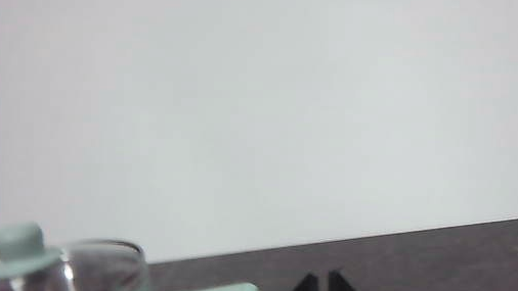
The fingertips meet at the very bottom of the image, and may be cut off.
What's the left-right separation from the fingertips to the lid at (44, 289)? (Unit: inches) Number only. Positive means right. -8.0
Along the line the hand is pointing, how far ahead of the fingertips does the lid at (44, 289) lie? (Unit: inches) Number only. 7.2
From the camera's perspective on the wrist, up or down to point at the lid at (44, 289)? down
